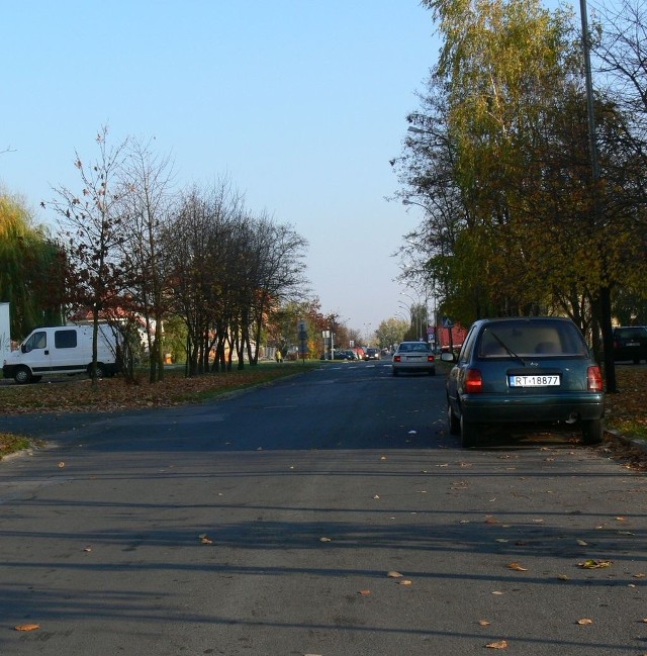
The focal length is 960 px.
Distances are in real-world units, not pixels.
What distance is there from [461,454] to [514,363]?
53.8 inches

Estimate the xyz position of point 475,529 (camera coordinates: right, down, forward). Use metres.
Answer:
(1.20, 1.59, 7.58)

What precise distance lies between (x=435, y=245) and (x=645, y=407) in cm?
2840

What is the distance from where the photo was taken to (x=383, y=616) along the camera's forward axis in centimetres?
528

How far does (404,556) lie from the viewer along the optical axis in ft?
22.0

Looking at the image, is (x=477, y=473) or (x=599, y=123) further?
(x=599, y=123)

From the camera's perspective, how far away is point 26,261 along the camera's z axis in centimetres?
3528

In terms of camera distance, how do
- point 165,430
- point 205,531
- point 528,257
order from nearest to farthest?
point 205,531 < point 165,430 < point 528,257

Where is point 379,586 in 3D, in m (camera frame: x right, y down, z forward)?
(0.34, 1.59, 5.90)

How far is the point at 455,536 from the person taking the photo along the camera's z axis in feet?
24.0

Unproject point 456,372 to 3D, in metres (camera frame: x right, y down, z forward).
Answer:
(1.95, 0.65, 14.07)

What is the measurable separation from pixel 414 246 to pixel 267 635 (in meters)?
41.8

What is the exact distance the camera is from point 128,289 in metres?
30.0

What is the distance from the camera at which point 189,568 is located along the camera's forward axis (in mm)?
6496

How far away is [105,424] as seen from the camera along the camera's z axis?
1923 cm

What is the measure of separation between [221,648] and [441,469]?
6.57 metres

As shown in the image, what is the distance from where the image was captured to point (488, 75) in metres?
33.8

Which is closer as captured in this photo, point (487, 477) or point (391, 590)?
point (391, 590)

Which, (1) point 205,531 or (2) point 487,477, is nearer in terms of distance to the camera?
(1) point 205,531

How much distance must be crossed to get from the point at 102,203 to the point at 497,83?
14398 mm

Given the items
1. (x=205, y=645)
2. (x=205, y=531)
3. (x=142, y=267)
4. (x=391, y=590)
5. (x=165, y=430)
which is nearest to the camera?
(x=205, y=645)

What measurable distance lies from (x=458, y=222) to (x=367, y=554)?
33763mm

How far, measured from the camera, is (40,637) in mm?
5043
